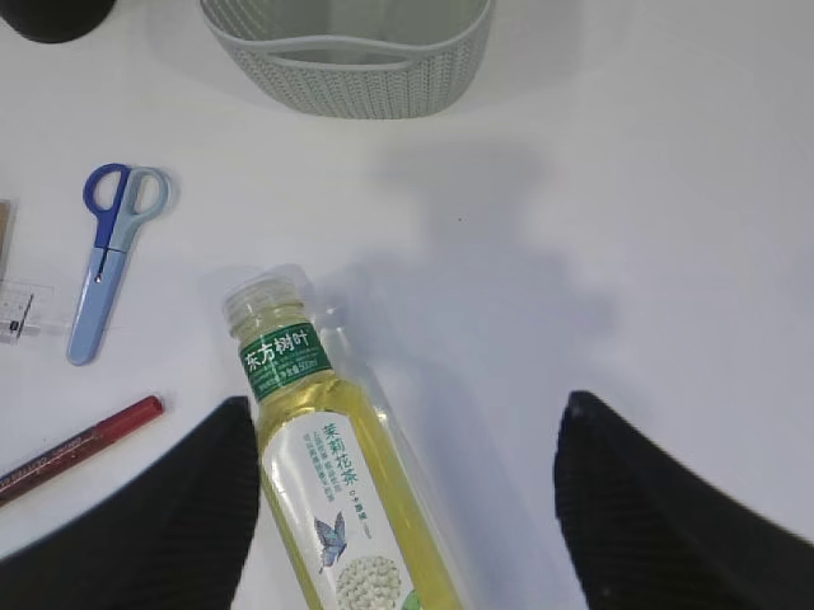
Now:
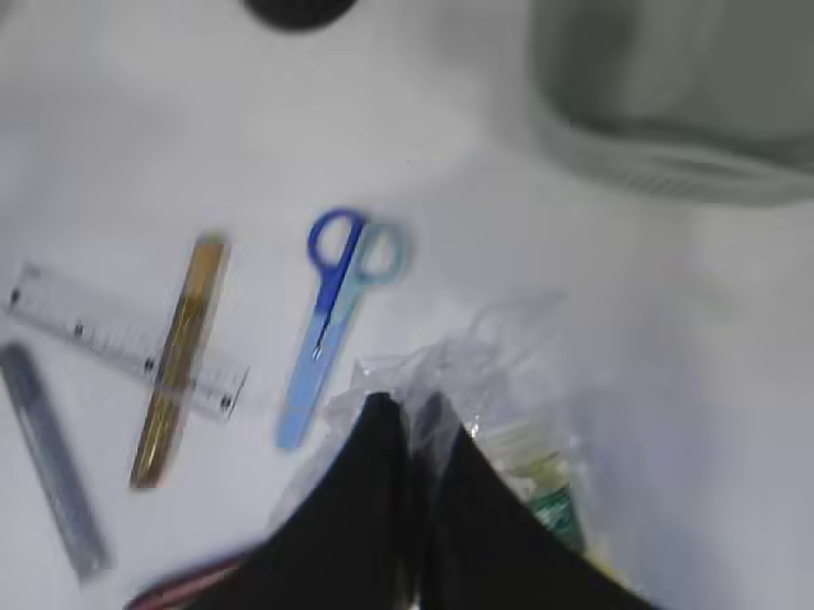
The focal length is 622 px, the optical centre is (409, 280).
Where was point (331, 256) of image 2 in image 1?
[106, 201]
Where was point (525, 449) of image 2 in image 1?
[257, 296]
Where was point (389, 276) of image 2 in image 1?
[158, 208]
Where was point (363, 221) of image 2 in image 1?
[129, 169]
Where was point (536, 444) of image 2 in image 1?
[266, 292]
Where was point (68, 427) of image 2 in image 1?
out of view
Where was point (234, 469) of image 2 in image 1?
[33, 392]
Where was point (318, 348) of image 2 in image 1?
[100, 274]
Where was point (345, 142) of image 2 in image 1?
[112, 112]
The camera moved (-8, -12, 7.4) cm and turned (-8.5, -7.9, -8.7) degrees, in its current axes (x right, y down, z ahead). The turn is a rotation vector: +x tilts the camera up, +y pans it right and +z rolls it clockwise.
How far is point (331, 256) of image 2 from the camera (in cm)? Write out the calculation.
In image 1: (106, 201)
Lens distortion: small
Without the rotation = (106, 201) rotated by (8.5, 7.9, 8.7) degrees = (219, 74)
Disparity in y = 74 - 256 = -182 px
Pixels from centre = 74 - 280 = -206 px
Depth = (focal length * move down - pixels from centre * move ahead) / disparity = (622 * (-12) - (-206) * 7.4) / (-182) = (-7464 - (-1524.4)) / (-182) = -5939.6 / (-182) = 32.6 cm
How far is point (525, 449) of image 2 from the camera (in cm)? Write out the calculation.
In image 1: (257, 296)
Lens distortion: small
Without the rotation = (257, 296) rotated by (8.5, 7.9, 8.7) degrees = (351, 188)
Disparity in y = 188 - 449 = -261 px
Pixels from centre = 188 - 280 = -92 px
Depth = (focal length * move down - pixels from centre * move ahead) / disparity = (622 * (-12) - (-92) * 7.4) / (-261) = (-7464 - (-680.8)) / (-261) = -6783.2 / (-261) = 26.0 cm
